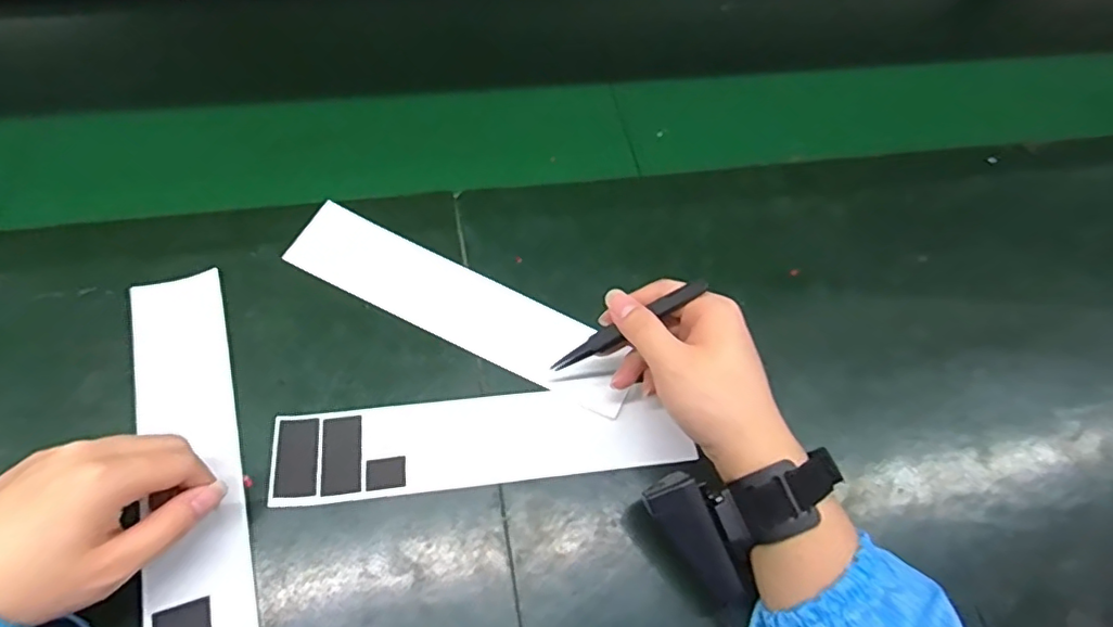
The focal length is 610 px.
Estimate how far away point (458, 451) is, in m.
0.39
